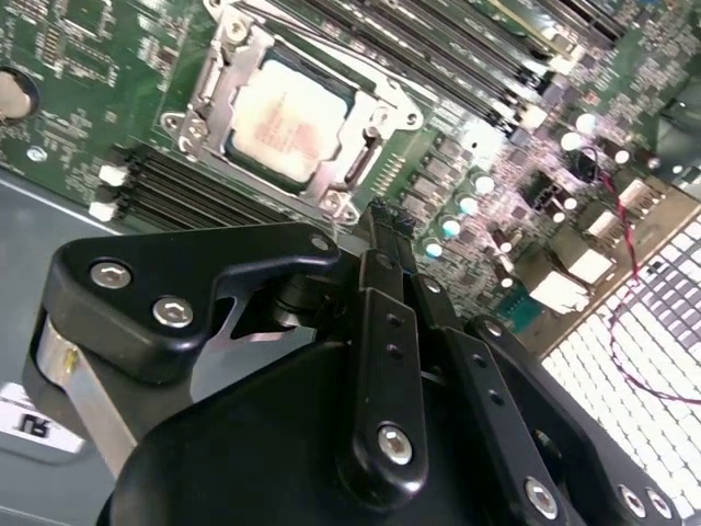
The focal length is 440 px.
<question>i need the depth for the surface at <61, 18>
[a] 17.6 cm
[b] 25.3 cm
[c] 36.2 cm</question>
<answer>a</answer>
<question>Answer this for the image: the surface at <101, 329> closer to the camera than the surface at <129, 187>?
[a] No
[b] Yes</question>
<answer>b</answer>
<question>Can you estimate how far the surface at <129, 187> is from the surface at <215, 471>?
[a] 18.4 cm
[b] 35.9 cm</question>
<answer>a</answer>
<question>How far does the surface at <101, 329> sit from the surface at <583, 109>?
[a] 37.3 cm
[b] 11.1 cm
[c] 20.4 cm</question>
<answer>c</answer>
<question>camera-to-surface at <583, 109> minus camera-to-surface at <460, 418>?
[a] 11.1 cm
[b] 3.9 cm
[c] 6.6 cm
[d] 18.7 cm</question>
<answer>a</answer>
<question>What distance separates the surface at <554, 267> from the camera?
[a] 20.6 cm
[b] 38.1 cm</question>
<answer>a</answer>
<question>Quick one: depth of the surface at <215, 471>?
[a] 8.7 cm
[b] 5.5 cm</question>
<answer>b</answer>
